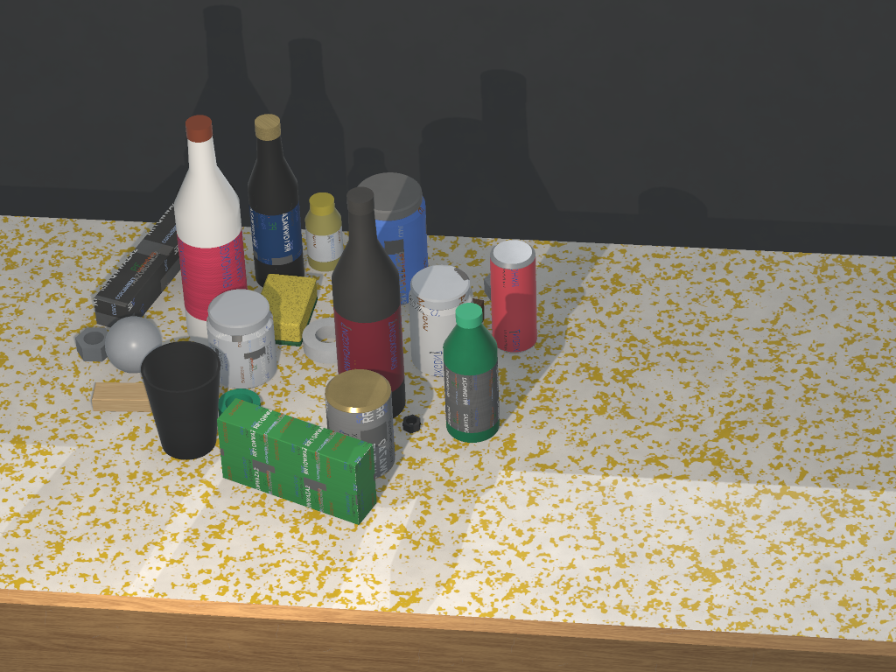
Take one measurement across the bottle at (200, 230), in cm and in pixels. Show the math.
Actual size ~ 7.4 cm
Endpoints: (177, 233), (240, 227)
Apparent size = sqrt((240 - 177)**2 + (233 - 227)**2) = 63 px
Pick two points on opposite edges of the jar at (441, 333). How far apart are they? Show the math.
Actual size ~ 13.1 cm
Endpoints: (441, 265), (441, 376)
Apparent size = 376 - 265 = 111 px
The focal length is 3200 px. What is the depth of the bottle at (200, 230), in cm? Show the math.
Distance from the camera = focal length * actual size / apparent size = 3200 * 7.4 / 63 = 375.9 cm
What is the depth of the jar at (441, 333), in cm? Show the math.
Distance from the camera = focal length * actual size / apparent size = 3200 * 13.1 / 111 = 377.7 cm
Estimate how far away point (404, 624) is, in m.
3.173
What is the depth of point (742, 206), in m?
4.226
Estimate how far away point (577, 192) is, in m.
4.242
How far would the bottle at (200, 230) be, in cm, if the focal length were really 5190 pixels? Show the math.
Distance from the camera = focal length * actual size / apparent size = 5190 * 7.4 / 63 = 609.6 cm
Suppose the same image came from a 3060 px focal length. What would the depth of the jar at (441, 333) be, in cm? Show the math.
Distance from the camera = focal length * actual size / apparent size = 3060 * 13.1 / 111 = 361.1 cm
